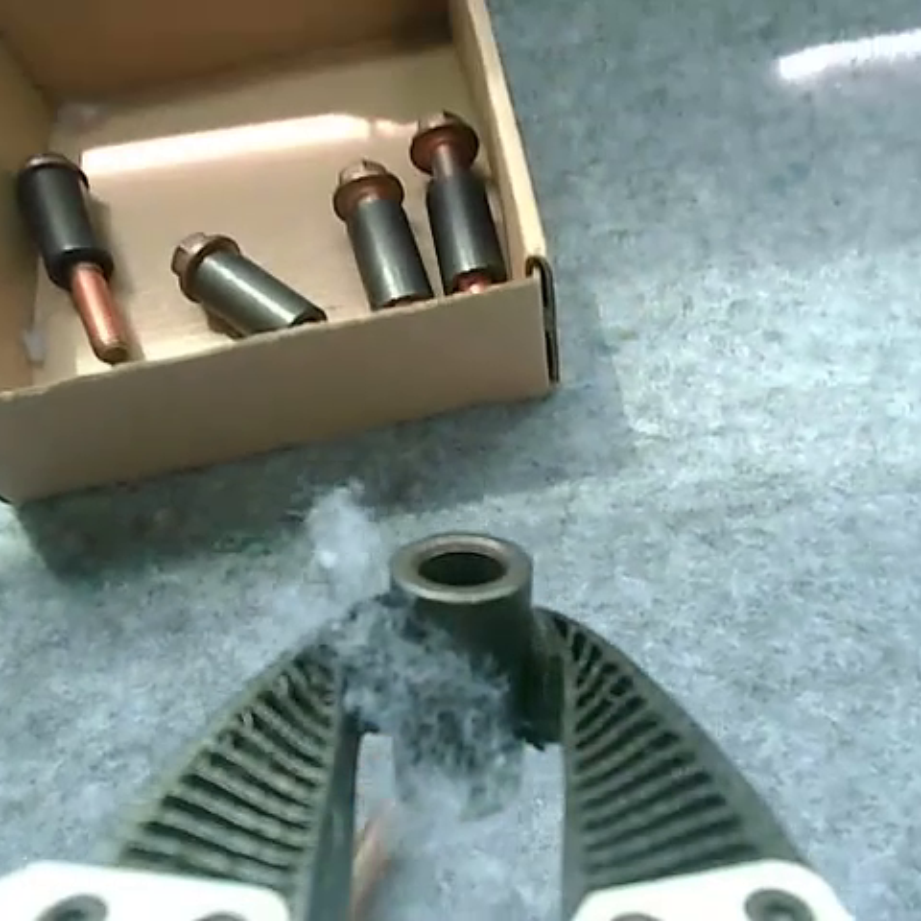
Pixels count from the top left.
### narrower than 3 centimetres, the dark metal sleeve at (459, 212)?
yep

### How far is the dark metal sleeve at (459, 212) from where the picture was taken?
23.9 centimetres

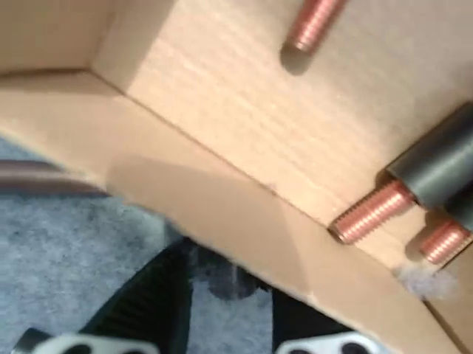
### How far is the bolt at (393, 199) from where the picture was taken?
9.9 centimetres

